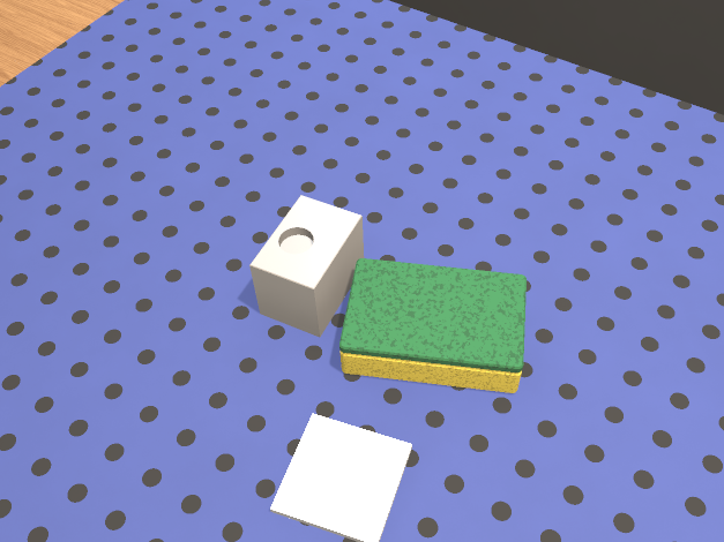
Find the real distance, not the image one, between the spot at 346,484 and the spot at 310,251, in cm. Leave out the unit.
13.8

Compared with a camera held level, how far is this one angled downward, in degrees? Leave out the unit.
51

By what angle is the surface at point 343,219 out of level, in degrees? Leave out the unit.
0

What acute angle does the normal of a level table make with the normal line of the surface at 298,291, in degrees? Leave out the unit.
90

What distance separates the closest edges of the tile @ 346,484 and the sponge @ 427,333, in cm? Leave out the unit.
3.3

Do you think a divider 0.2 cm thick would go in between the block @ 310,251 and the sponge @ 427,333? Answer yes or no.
yes

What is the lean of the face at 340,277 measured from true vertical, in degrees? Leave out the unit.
0

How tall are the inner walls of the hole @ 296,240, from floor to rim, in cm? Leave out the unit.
0.7

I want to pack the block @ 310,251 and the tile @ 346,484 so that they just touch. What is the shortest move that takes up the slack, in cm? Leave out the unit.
5.6

